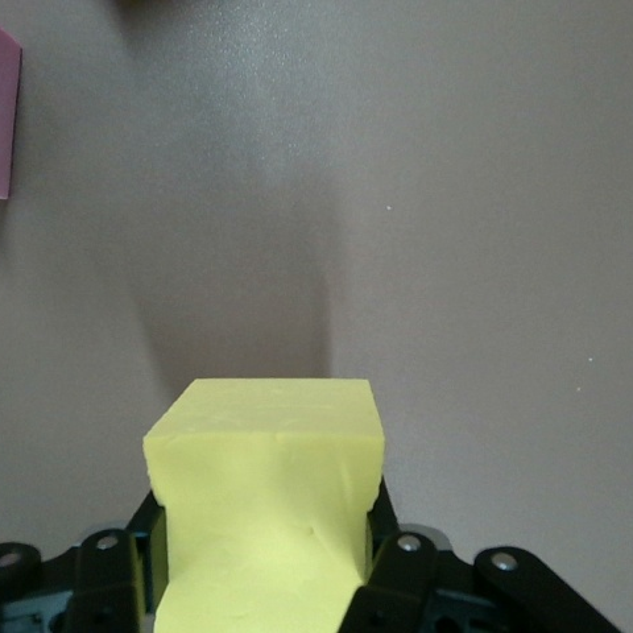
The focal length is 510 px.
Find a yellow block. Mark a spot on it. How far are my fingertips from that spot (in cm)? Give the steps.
Where the fingertips would meet: pixel (271, 515), depth ≈ 16.4 cm
Yellow block: pixel (265, 464), depth ≈ 13.0 cm
Forward = object depth - fingertip depth = 13.0 - 16.4 = -3.4 cm
Right of the fingertips ≈ 0.1 cm
Down from the fingertips ≈ -2.6 cm
Total distance = √(forward² + right² + down²) = √((-3.4)² + 0.1² + (-2.6)²) = 4.3 cm
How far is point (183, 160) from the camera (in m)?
0.21
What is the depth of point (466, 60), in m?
0.21
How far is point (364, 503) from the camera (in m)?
0.13
